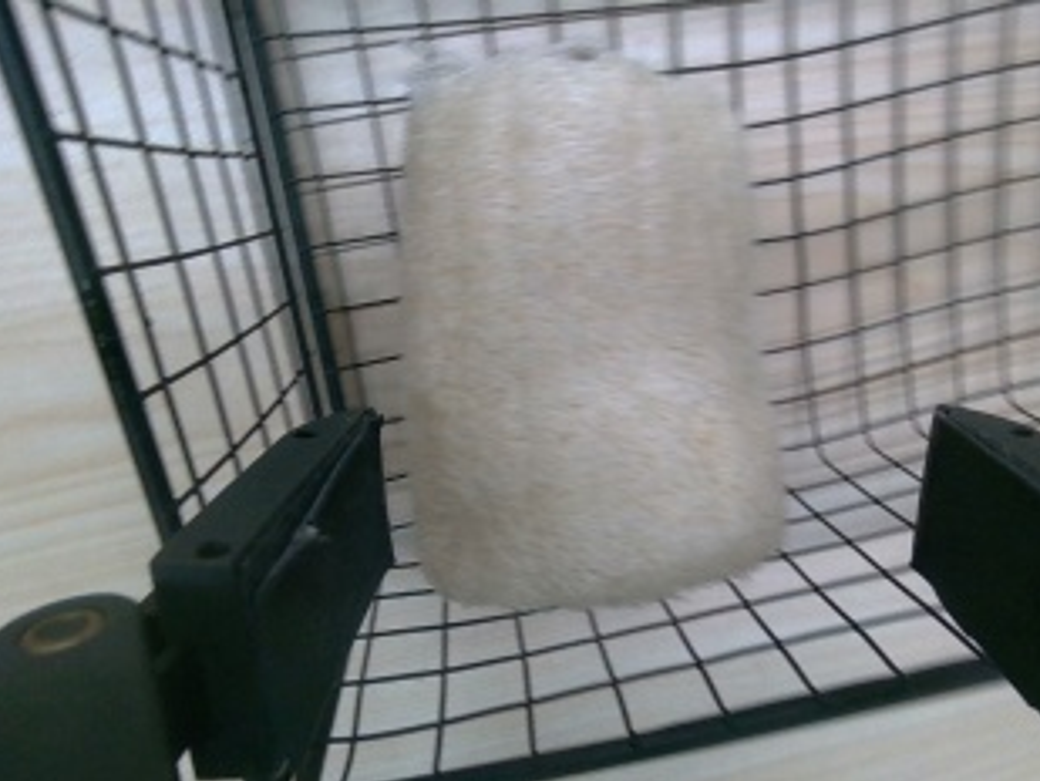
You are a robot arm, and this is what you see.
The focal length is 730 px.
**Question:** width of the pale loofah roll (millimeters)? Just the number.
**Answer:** 51

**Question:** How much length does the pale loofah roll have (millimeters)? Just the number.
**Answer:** 76

